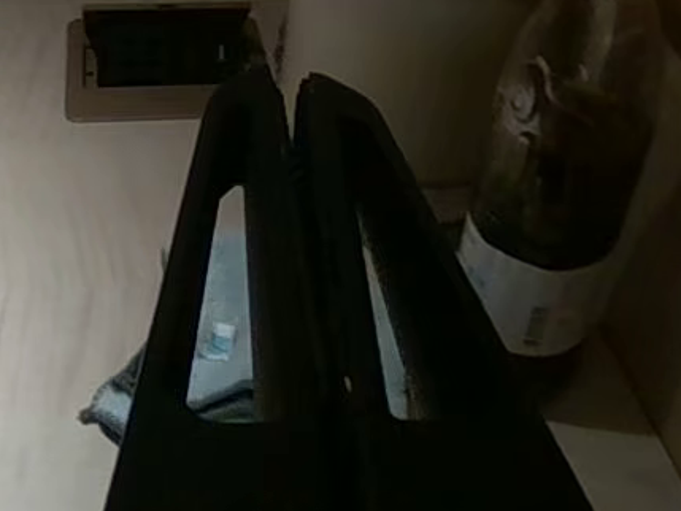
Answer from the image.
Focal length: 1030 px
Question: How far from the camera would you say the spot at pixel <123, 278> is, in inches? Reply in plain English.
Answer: The range from the camera to the spot at pixel <123, 278> is 21 in.

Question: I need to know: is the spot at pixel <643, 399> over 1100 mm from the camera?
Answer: no

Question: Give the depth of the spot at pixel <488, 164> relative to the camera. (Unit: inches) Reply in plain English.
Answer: The camera is separated from the spot at pixel <488, 164> by 17 in.

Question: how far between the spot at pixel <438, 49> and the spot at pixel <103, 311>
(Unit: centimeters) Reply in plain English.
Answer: The distance separating the spot at pixel <438, 49> and the spot at pixel <103, 311> is roughly 21 cm.

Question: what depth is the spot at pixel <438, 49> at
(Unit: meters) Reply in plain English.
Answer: From the viewpoint of this photo, the spot at pixel <438, 49> is 0.49 m away.

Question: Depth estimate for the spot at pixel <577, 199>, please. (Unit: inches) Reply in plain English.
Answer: The spot at pixel <577, 199> has a depth from the camera of 16 in.

